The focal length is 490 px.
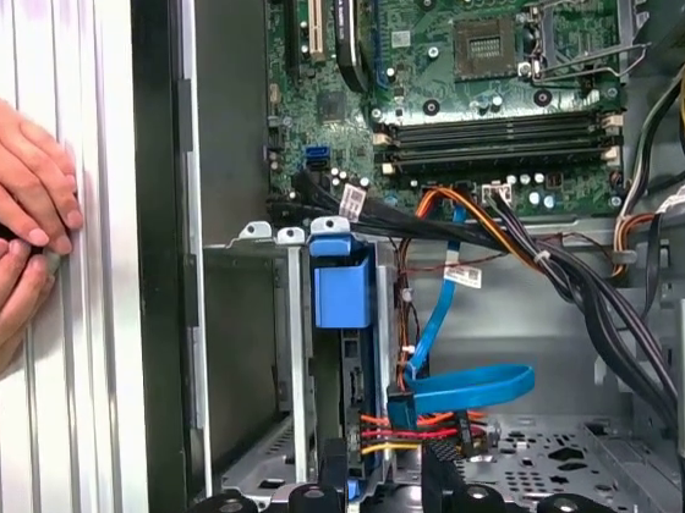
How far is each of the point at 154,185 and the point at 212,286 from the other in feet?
0.24

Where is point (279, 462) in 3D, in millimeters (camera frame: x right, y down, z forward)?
(-33, 108, 252)

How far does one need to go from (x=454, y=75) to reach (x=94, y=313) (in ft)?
1.14

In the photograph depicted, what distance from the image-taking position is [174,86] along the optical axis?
21.3cm

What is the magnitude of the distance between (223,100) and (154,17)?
0.07m

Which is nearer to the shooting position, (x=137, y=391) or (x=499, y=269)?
(x=499, y=269)

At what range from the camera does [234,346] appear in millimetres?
290

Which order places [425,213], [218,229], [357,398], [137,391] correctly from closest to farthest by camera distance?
1. [357,398]
2. [218,229]
3. [425,213]
4. [137,391]

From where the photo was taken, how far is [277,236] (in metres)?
0.22

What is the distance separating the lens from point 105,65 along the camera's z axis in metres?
0.42

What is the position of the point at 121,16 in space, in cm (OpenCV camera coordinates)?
(-18.6, -20.3, 41.9)

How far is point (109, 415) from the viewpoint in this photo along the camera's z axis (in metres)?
0.41

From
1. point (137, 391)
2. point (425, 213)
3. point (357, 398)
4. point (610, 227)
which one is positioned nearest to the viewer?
point (357, 398)

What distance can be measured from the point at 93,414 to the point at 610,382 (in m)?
0.40

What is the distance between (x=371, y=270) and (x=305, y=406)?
0.223 ft

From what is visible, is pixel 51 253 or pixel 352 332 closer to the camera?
pixel 352 332

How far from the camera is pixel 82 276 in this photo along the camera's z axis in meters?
0.42

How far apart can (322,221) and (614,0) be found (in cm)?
26.5

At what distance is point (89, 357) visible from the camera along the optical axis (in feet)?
1.36

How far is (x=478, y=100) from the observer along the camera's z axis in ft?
1.11

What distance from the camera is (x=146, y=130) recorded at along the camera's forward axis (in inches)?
8.36

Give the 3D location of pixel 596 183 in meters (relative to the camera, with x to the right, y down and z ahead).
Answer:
(0.170, -0.049, 0.321)

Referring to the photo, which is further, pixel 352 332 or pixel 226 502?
pixel 352 332
